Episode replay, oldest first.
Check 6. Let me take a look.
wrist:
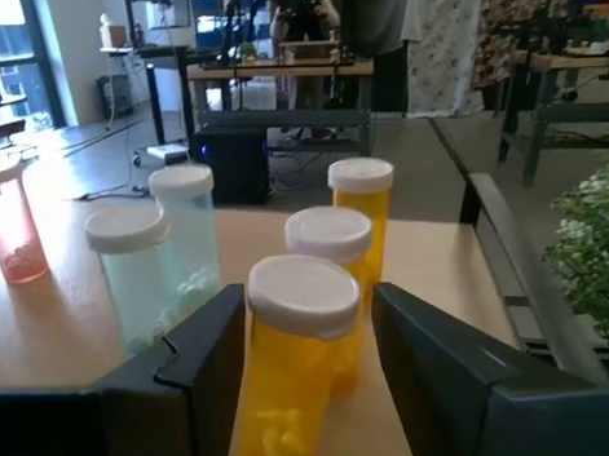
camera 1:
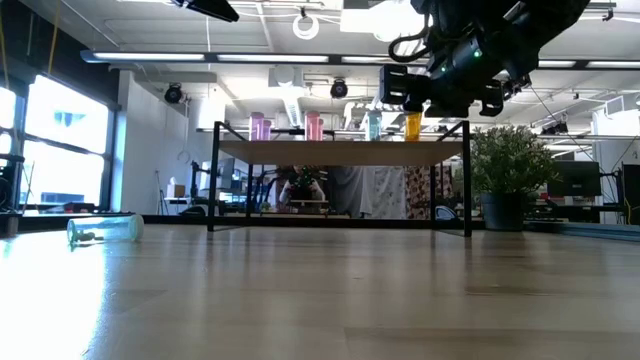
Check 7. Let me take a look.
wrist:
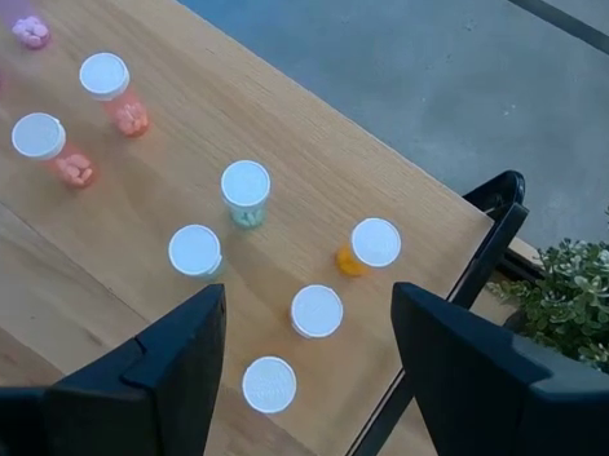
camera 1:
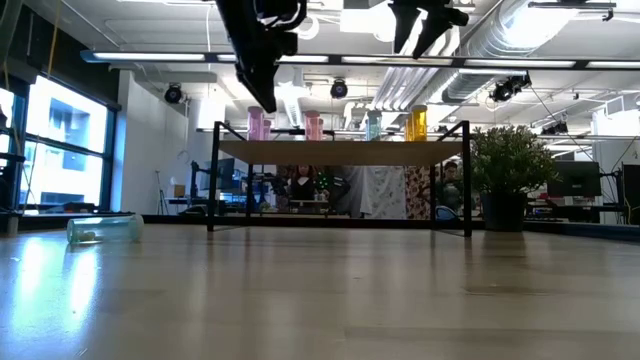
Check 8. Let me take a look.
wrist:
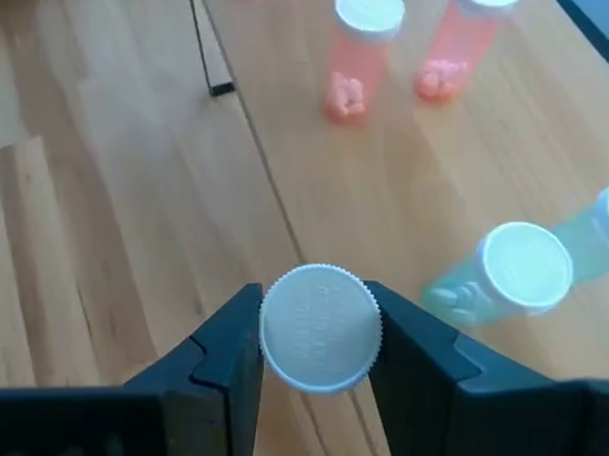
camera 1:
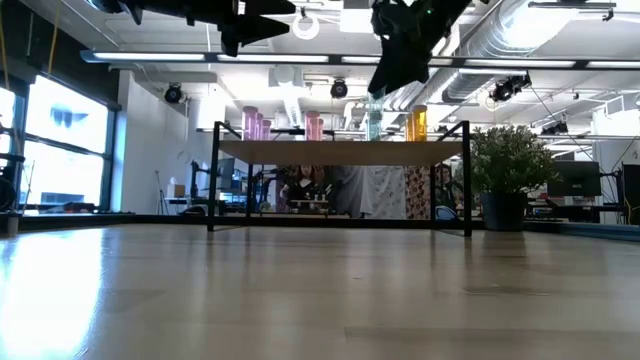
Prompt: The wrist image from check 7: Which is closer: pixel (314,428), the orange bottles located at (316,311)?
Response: orange bottles located at (316,311)

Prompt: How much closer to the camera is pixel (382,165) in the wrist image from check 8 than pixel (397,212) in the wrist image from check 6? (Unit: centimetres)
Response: 256.7

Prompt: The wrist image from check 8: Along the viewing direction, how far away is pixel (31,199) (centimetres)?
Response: 33.6

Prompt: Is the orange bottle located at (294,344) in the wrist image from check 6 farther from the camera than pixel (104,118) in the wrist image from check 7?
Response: no

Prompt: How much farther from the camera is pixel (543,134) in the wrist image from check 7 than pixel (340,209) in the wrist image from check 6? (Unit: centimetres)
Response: 136.5

